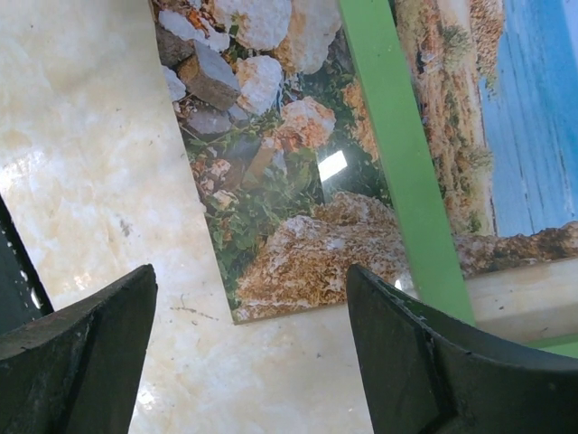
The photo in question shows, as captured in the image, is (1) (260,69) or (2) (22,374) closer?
(2) (22,374)

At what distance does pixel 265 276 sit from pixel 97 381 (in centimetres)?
14.4

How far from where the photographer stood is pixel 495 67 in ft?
0.663

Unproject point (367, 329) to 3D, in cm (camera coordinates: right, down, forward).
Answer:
(2.4, 3.5, 12.4)

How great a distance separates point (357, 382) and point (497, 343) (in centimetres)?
16.2

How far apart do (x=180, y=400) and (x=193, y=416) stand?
0.53 inches

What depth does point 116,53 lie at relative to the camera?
23.4cm

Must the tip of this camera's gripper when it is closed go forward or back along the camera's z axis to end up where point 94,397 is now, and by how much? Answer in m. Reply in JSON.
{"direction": "back", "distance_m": 0.060}

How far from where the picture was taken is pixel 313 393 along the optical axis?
0.763 ft

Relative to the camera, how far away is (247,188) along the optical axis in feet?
0.747

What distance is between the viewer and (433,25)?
20.4 cm

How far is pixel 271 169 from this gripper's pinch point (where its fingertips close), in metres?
0.091

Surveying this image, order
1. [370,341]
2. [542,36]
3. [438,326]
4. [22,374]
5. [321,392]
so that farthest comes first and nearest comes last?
[321,392]
[542,36]
[370,341]
[438,326]
[22,374]

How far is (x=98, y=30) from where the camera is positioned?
9.23 inches

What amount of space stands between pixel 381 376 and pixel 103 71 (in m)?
0.233

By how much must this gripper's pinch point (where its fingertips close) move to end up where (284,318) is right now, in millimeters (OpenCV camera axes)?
(11, 39, 84)

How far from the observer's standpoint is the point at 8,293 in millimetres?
259

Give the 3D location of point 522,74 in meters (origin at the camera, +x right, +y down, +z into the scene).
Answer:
(0.115, -0.071, 0.201)

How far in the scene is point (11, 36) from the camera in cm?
24.5

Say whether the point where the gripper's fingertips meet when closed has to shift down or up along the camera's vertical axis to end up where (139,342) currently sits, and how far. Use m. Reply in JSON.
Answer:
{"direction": "down", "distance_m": 0.019}

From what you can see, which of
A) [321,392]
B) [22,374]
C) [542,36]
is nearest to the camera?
[22,374]

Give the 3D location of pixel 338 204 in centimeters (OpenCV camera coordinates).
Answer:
(2.7, -0.7, 22.1)

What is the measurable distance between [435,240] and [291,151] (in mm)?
89

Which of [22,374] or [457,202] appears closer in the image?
[22,374]

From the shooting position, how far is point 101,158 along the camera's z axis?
24.1 centimetres

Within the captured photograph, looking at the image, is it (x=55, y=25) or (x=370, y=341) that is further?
(x=55, y=25)

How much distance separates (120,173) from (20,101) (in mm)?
89
